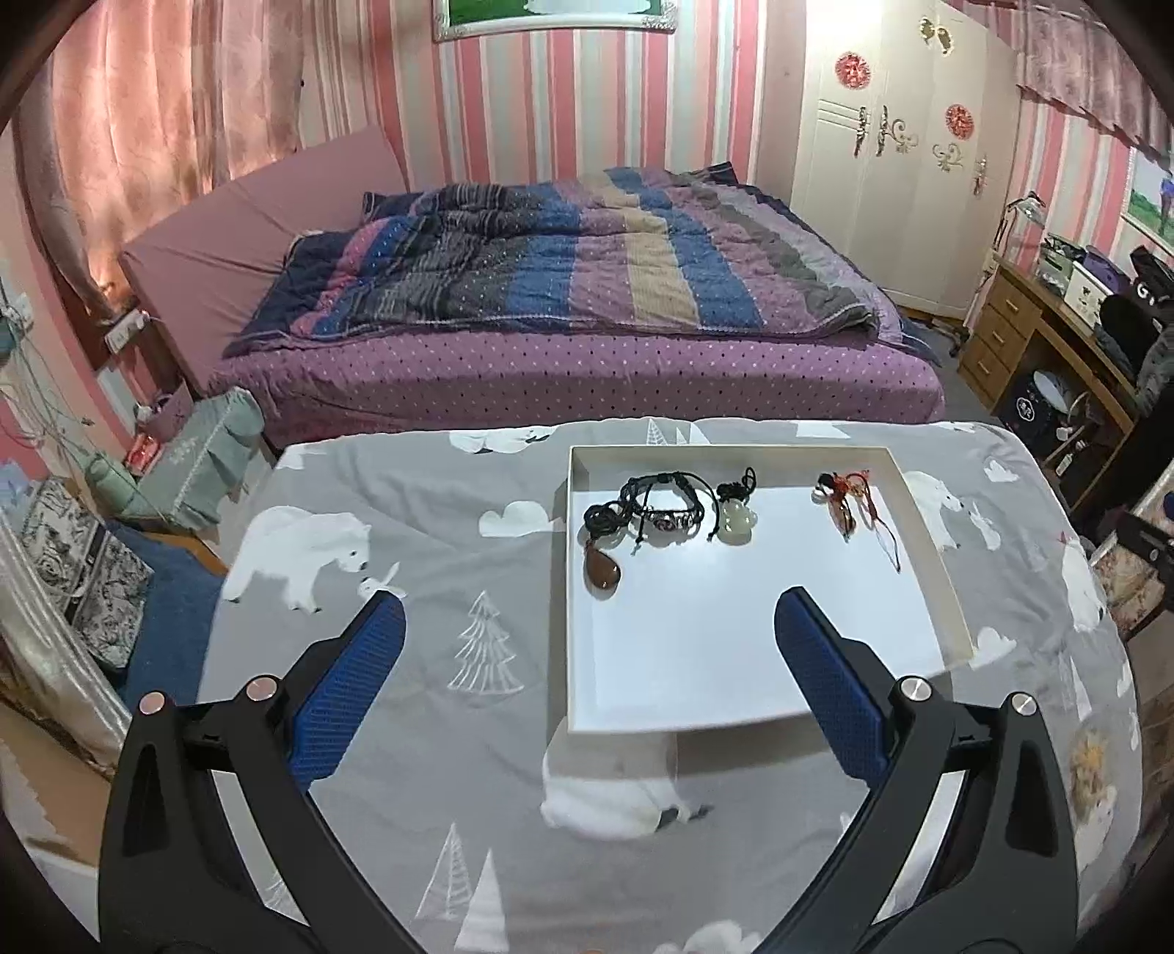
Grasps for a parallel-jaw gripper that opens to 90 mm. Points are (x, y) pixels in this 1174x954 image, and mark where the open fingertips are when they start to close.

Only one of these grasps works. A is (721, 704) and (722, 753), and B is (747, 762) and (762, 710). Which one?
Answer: A

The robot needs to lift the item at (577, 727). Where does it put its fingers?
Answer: [[681, 753], [685, 713]]

